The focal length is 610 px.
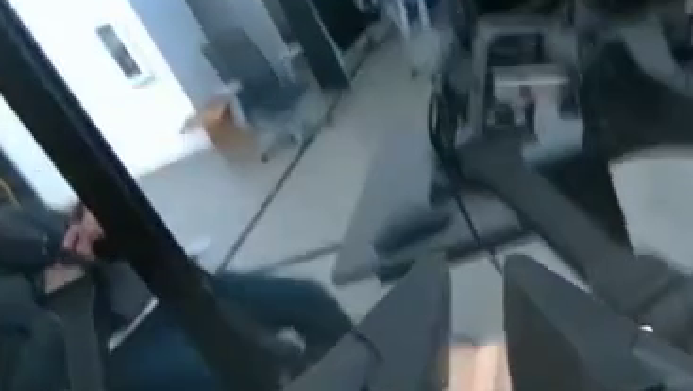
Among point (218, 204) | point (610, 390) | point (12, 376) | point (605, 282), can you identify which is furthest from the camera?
point (218, 204)

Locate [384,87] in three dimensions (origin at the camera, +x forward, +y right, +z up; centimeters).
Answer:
(494.1, 31.6, 87.2)

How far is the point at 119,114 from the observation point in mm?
5347

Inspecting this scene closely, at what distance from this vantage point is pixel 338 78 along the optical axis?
5.137 metres

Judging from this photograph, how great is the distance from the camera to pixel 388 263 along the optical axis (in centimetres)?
88.9

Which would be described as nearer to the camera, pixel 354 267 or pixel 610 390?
pixel 610 390

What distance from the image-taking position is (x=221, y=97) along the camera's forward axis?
5.323m

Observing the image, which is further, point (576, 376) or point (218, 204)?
point (218, 204)

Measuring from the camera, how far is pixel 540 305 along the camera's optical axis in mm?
81

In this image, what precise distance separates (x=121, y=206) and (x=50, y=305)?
1.149 m

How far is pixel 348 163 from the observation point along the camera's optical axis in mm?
3861

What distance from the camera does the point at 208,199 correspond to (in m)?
4.491

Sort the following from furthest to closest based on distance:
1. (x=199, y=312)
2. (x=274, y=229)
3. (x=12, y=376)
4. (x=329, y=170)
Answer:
(x=329, y=170) > (x=274, y=229) > (x=12, y=376) > (x=199, y=312)

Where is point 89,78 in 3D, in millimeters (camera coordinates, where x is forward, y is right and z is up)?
(5213, -2061, 956)

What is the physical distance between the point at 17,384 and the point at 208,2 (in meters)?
4.382

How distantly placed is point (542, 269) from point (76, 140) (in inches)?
18.37

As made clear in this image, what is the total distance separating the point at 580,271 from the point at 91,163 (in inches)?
16.37

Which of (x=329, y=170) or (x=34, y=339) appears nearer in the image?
(x=34, y=339)

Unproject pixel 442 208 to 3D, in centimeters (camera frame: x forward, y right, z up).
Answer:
(91.8, 14.7, -2.0)

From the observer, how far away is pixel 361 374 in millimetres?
64

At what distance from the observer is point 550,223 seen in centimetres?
56.6

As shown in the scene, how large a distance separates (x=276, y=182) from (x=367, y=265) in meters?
3.292

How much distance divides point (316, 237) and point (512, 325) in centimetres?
309.6
